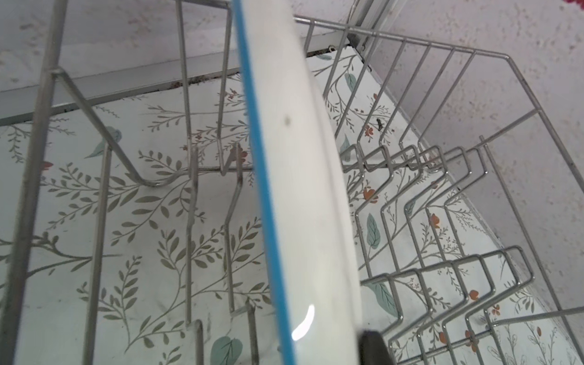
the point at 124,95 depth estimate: 27.6 centimeters
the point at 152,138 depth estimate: 26.5 centimeters
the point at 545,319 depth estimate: 28.9 centimeters
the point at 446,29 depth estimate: 34.3 centimeters
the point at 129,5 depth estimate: 27.2 centimeters
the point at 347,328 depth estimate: 6.2 centimeters
